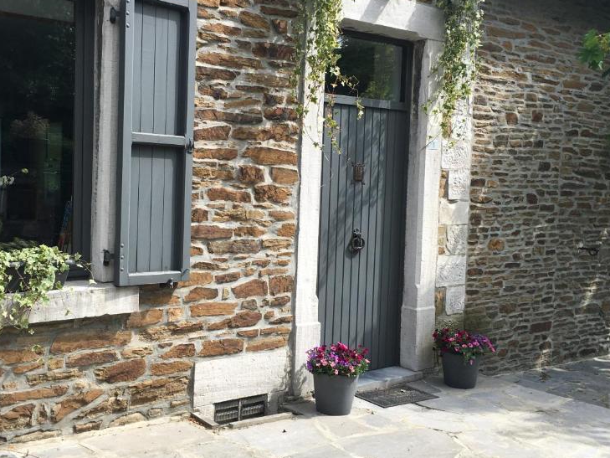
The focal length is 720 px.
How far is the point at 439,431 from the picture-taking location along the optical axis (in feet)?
15.3

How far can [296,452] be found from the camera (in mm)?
4139

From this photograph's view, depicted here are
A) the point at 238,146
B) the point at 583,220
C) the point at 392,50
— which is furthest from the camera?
the point at 583,220

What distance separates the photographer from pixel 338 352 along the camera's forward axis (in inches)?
191

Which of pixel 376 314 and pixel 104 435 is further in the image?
pixel 376 314

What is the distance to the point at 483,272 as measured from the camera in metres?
6.30

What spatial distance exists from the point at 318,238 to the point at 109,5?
2125mm

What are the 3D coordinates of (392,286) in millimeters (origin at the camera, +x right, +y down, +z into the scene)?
(693, 461, 5843)

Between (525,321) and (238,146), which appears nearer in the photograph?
(238,146)

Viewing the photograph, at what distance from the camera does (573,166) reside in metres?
6.99

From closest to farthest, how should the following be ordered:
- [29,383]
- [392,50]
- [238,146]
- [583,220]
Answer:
1. [29,383]
2. [238,146]
3. [392,50]
4. [583,220]

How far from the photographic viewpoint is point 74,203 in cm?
413

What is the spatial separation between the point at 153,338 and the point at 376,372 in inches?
83.1

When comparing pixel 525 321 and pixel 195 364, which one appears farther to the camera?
pixel 525 321

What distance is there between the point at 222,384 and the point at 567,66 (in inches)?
174

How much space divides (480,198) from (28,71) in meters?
3.84

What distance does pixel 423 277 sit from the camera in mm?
5785

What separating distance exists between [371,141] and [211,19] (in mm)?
1734

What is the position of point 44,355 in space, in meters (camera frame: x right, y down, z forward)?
(-1.43, 0.70, 3.92)

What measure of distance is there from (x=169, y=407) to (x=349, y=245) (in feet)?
6.05

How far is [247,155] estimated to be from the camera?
4607 millimetres

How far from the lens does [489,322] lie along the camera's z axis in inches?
252

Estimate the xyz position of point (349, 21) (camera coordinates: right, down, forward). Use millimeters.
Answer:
(315, -1479, 5166)
